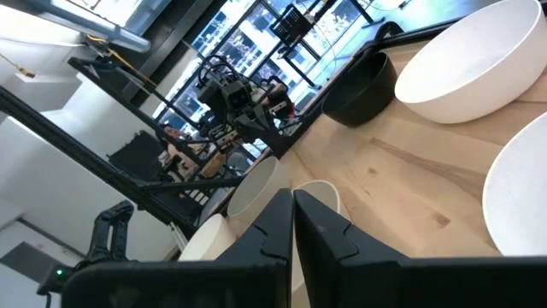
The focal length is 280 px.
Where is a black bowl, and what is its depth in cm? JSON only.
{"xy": [361, 94], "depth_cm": 47.5}
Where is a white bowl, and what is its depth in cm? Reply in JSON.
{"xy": [479, 64], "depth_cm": 37.0}
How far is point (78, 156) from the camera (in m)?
0.701
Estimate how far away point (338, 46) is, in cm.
453.6
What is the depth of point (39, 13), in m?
2.361
